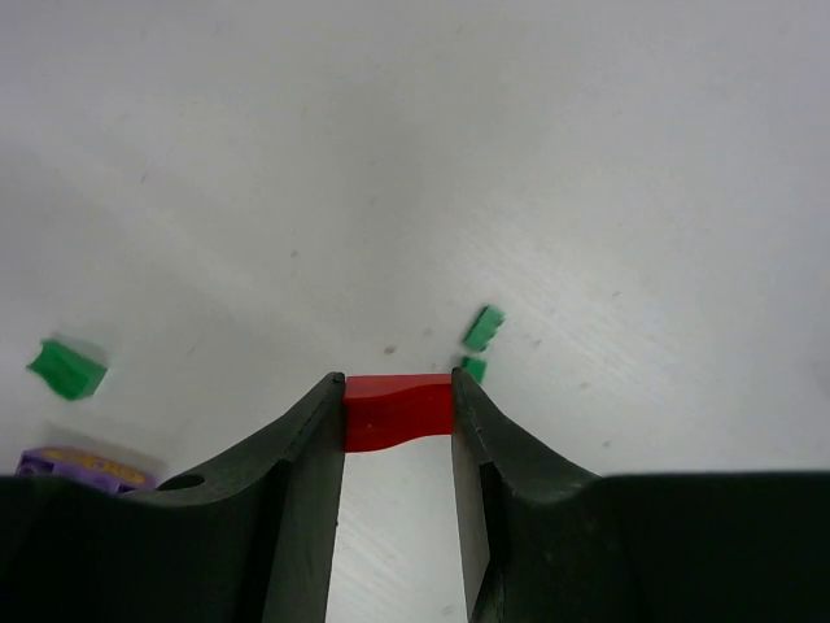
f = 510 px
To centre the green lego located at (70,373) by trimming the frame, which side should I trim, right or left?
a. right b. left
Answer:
a. right
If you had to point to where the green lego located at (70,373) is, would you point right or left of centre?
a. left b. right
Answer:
a. left
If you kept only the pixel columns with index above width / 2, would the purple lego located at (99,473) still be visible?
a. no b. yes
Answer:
a. no
